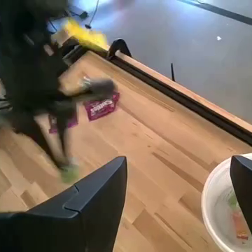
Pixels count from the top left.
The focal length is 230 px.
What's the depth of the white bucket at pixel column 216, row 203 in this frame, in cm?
The camera is 36.8 centimeters from the white bucket at pixel column 216, row 203.
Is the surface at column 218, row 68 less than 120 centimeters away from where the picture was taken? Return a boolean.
False
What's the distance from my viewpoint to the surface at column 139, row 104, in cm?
58.1 centimeters or so.
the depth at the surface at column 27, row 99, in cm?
I'd say 26.5 centimeters.
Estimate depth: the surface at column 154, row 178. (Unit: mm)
It's about 476 millimeters away.
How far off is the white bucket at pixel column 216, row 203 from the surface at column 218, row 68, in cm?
approx 146.5 centimeters
